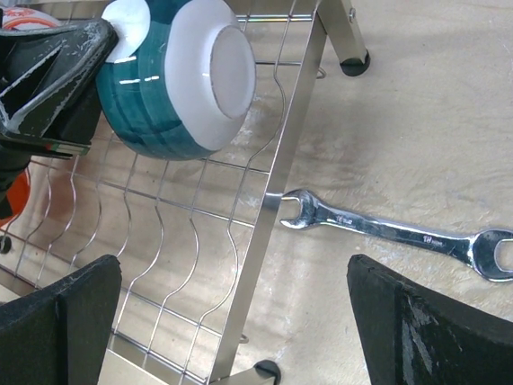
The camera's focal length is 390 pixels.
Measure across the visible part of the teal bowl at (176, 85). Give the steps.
Real size ≈ 9.6 cm
Opposite edges: (96, 80), (254, 80)
Apparent size = 254 - 96 = 158 px
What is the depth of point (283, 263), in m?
0.319
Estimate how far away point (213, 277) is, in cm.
34.6
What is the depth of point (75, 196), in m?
0.443
